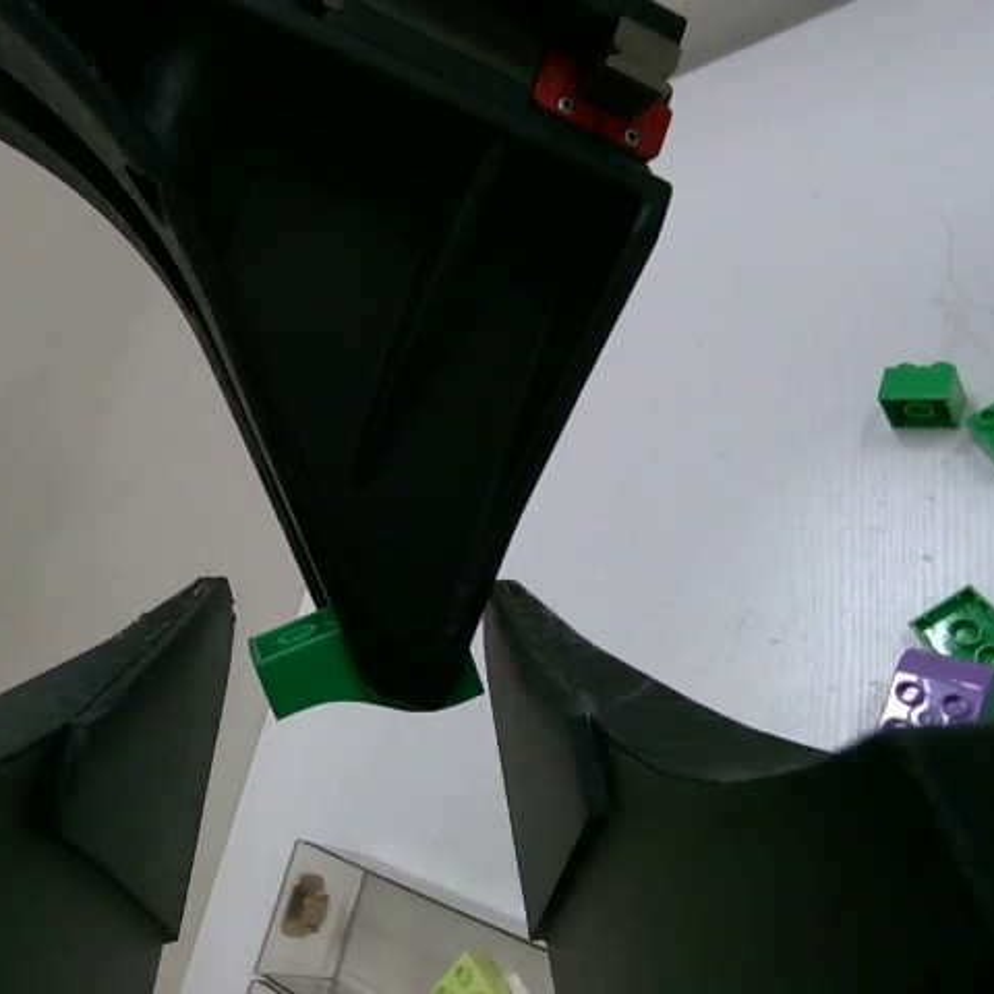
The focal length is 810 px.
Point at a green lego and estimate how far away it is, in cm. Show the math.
Location: (918, 394)
Edges: (922, 367), (922, 427)
Span in pixels = 427 - 367 = 60 px
True span: about 3.2 cm
Depth = focal length * true span / span in pixels = 810 * 3.2 / 60 = 43.2 cm
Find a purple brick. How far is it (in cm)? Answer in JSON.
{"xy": [937, 688], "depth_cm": 32.2}
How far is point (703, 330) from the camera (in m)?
0.546
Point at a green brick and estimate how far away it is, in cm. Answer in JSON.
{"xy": [305, 667], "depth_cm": 12.1}
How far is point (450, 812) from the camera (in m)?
0.508
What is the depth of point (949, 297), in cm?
44.6
